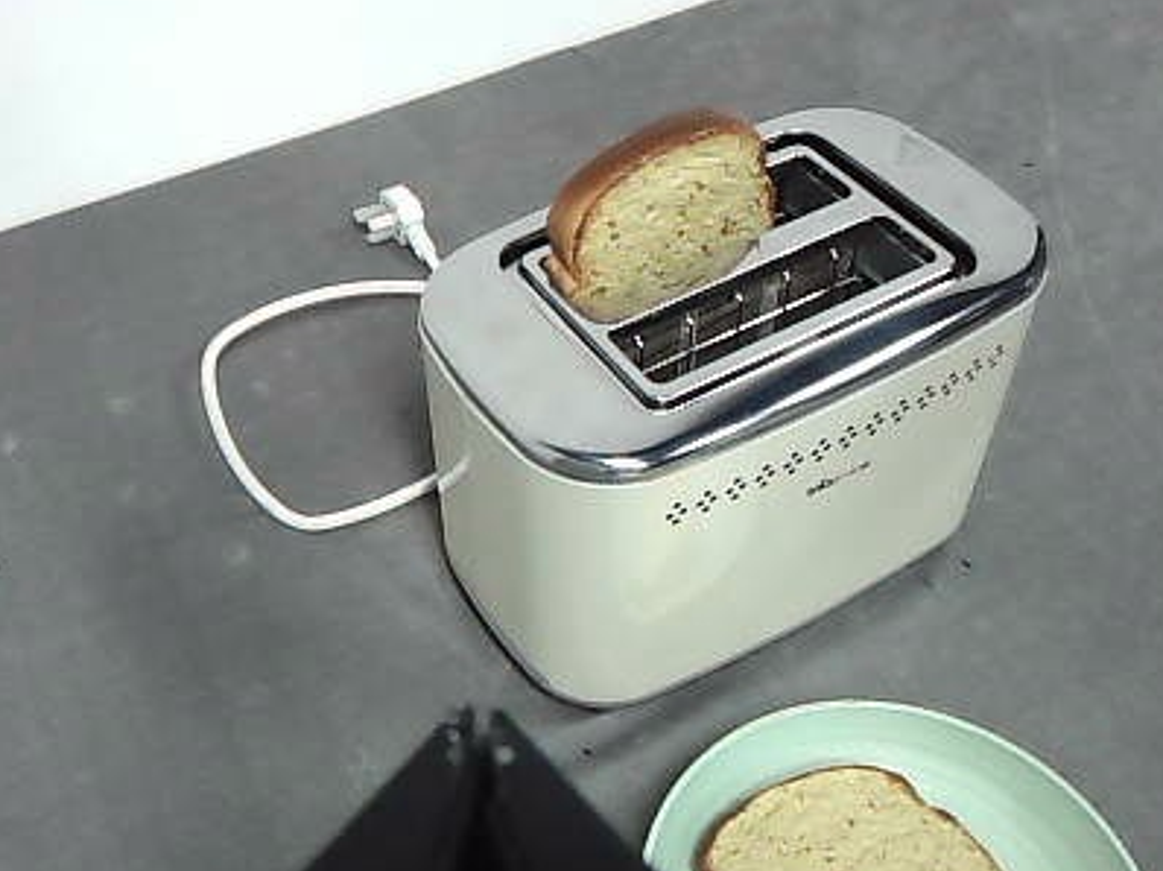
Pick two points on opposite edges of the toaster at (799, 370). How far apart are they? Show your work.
Real size ≈ 26.9 cm
Opposite edges: (442, 513), (1045, 272)
Size in the image = √((1045 − 442)² + (513 − 272)²) = 649 px
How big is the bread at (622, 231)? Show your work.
Real size ≈ 10.0 cm
Opposite edges: (546, 270), (763, 161)
Size in the image = √((763 − 546)² + (270 − 161)²) = 243 px
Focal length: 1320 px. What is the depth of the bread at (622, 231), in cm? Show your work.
Distance = focal length × real size / size in the image = 1320 × 10.0 / 243 = 54.3 cm
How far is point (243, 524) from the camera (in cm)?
70.1
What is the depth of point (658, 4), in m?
1.00
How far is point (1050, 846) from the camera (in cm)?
54.2
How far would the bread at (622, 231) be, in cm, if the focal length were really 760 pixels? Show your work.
Distance = focal length × real size / size in the image = 760 × 10.0 / 243 = 31.3 cm
